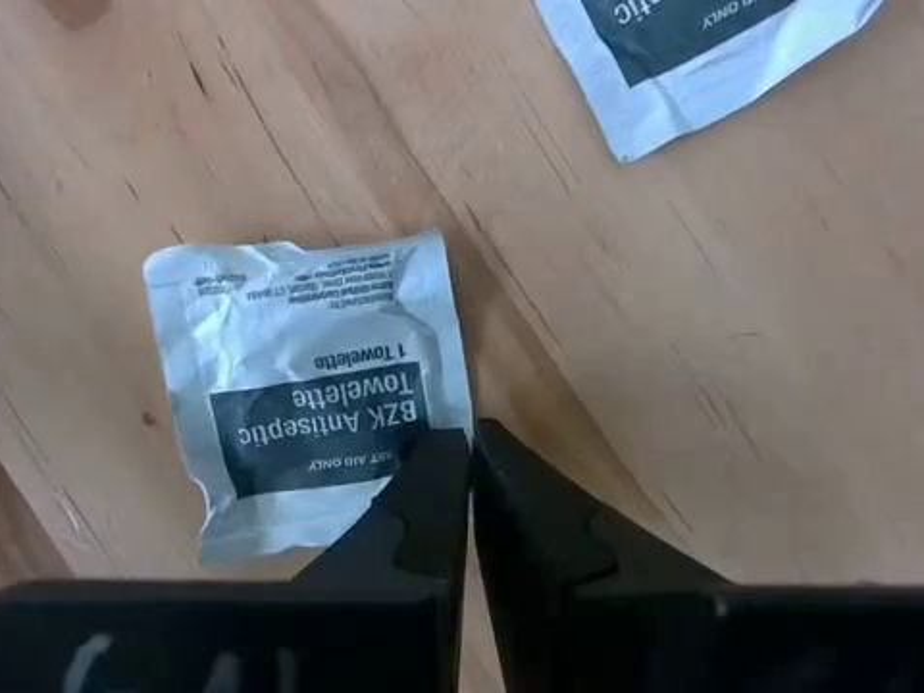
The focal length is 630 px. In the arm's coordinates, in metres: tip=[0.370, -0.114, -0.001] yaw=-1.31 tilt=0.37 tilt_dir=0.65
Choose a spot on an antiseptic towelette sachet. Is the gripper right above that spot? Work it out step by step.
Antiseptic towelette sachet: pixel (307, 412)
Spot straight below the gripper: (479, 460)
Offset right in the picture ≈ -0.024 m
Offset up in the picture ≈ 0.011 m
Picture right, in the arm's axes = (cos(yaw), sin(yaw)) = (cos(-1.31), sin(-1.31)) = (0.258, -0.966)
Picture up, in the arm's axes = (-sin(yaw), cos(yaw)) = (0.966, 0.258)
Move = offset right * picture right + offset up * picture up = -0.024 * (0.258, -0.966) + 0.011 * (0.966, 0.258) = (0.004, 0.026) m
New position = tip + move = (0.370, -0.114) + (0.004, 0.026) = (0.374, -0.088) m
Length of the move = sqrt(0.004^2 + 0.026^2) = 0.026 m
Lined up (within 0.02 m)? 0.026 >= 0.02, so no
